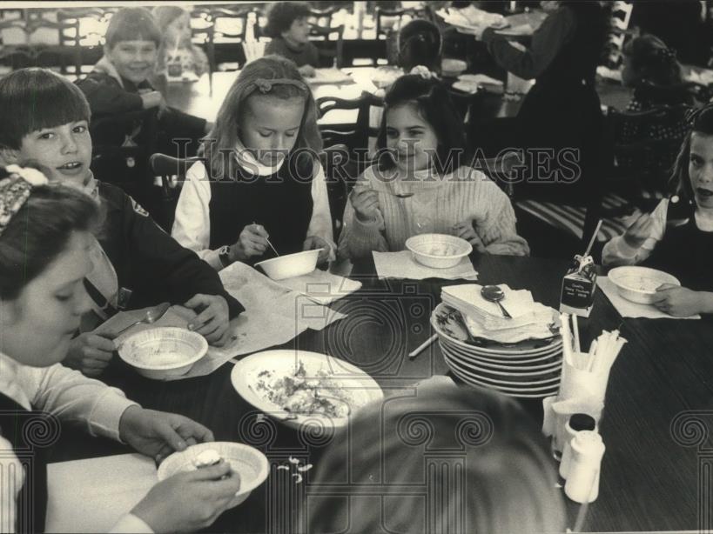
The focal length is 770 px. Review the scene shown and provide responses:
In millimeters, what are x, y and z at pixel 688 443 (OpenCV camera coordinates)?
(583, 311, 1346)

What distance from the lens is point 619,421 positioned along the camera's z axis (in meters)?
1.39

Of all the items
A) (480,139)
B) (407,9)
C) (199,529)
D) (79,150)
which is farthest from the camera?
(407,9)

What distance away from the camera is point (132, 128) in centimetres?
292

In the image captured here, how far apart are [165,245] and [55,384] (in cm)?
59

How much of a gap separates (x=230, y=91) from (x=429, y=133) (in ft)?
1.98

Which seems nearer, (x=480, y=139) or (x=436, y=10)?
(x=480, y=139)

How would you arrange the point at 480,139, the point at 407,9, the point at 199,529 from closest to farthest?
the point at 199,529 → the point at 480,139 → the point at 407,9

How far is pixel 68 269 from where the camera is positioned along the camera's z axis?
1.24 metres

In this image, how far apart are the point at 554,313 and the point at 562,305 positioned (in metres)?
0.23

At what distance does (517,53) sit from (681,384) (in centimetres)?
237

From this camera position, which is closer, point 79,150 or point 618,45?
point 79,150

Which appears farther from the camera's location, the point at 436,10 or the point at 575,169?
the point at 436,10

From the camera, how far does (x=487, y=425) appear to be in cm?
139

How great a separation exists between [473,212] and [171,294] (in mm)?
1038

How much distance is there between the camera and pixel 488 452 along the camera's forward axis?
1.32 m

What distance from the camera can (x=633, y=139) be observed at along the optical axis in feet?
10.8

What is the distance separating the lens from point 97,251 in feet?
6.16

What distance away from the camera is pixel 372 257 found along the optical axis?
2088 mm

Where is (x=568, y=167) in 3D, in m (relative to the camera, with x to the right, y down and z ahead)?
(1.03, -0.49, 3.73)

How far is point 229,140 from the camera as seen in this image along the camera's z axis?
88.1 inches

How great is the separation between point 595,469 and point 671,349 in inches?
23.2

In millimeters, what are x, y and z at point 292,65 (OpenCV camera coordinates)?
(-192, -601, 2299)
